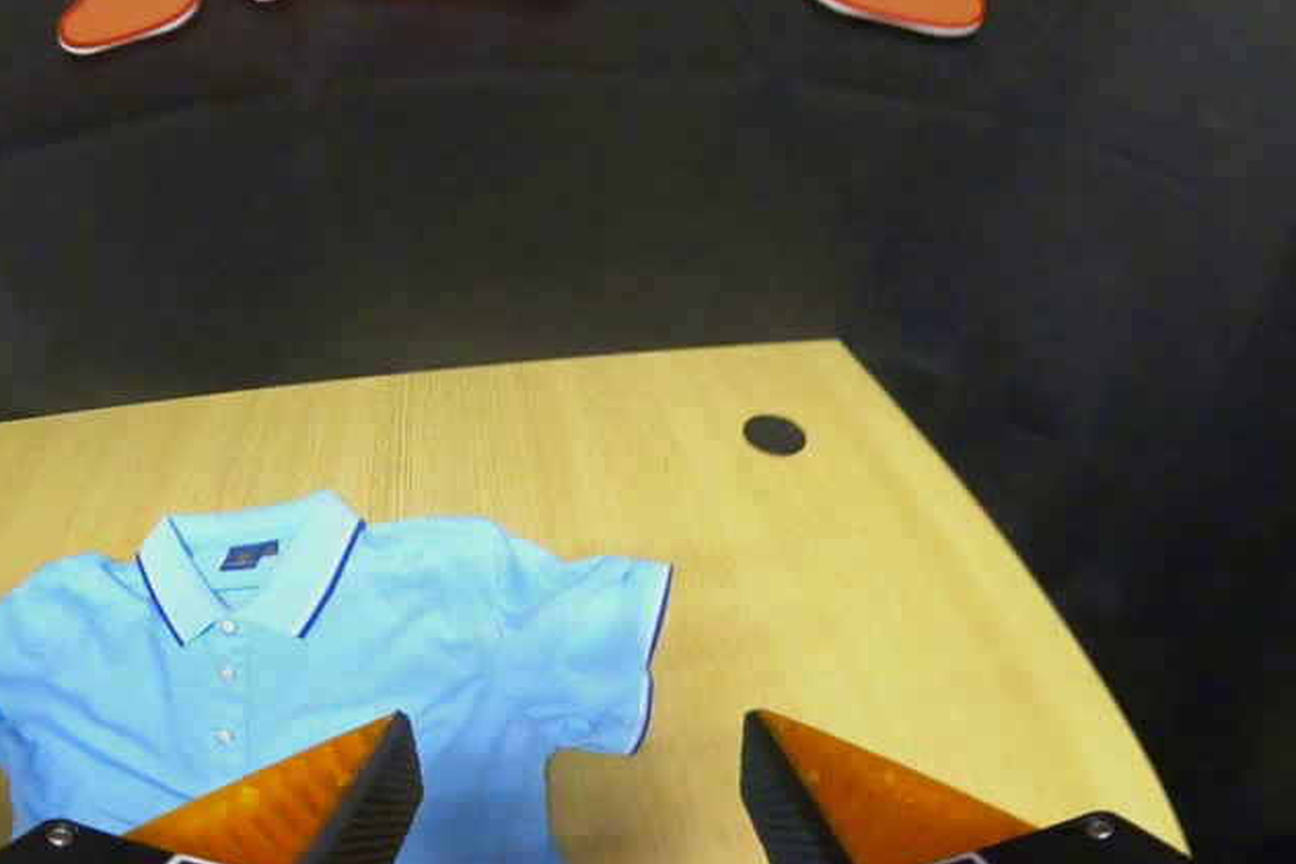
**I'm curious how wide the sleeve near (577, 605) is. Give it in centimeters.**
Approx. 8.6 centimeters

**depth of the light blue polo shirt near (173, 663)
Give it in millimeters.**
Approx. 332 millimeters

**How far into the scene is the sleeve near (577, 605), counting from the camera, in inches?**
Approx. 14.9 inches

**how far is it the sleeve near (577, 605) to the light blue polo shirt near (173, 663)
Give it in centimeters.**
Approx. 25.5 centimeters

